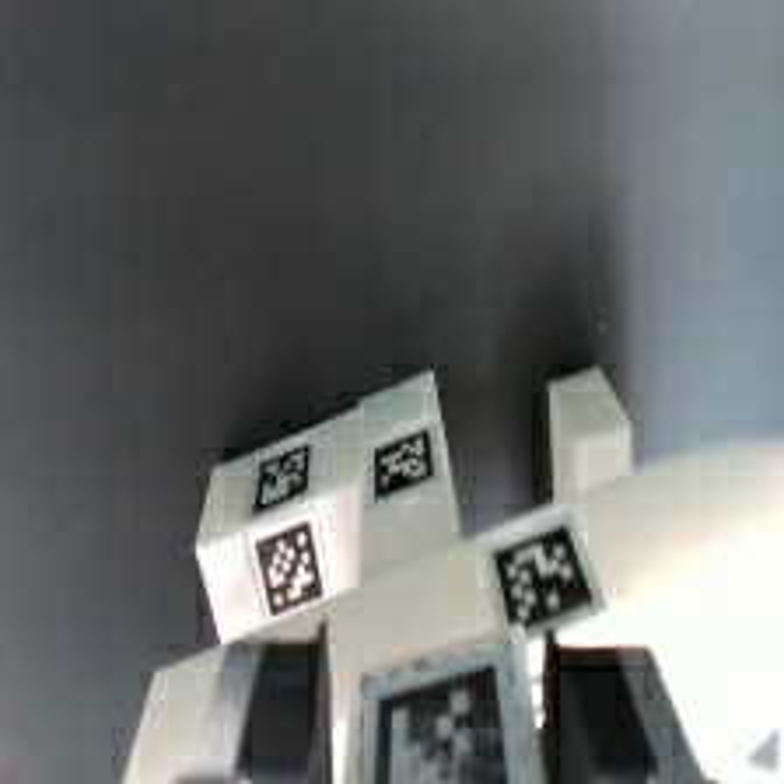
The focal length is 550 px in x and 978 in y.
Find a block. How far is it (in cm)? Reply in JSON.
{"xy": [411, 491], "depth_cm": 17.9}
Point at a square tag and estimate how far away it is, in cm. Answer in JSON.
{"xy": [281, 477], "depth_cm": 20.8}
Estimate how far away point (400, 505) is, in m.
0.176
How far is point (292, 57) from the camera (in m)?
0.192
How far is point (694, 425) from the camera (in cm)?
23.8
